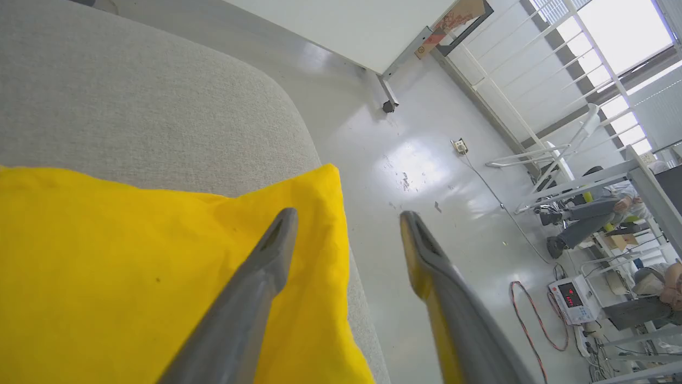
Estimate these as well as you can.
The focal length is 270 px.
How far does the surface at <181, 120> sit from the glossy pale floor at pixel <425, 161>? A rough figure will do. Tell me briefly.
Estimated: 1.39 meters.
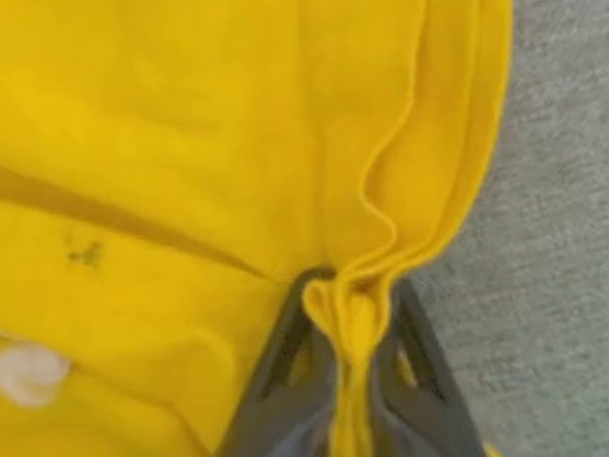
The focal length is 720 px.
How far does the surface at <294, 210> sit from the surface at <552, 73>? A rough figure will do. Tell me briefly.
Estimated: 0.04 meters.
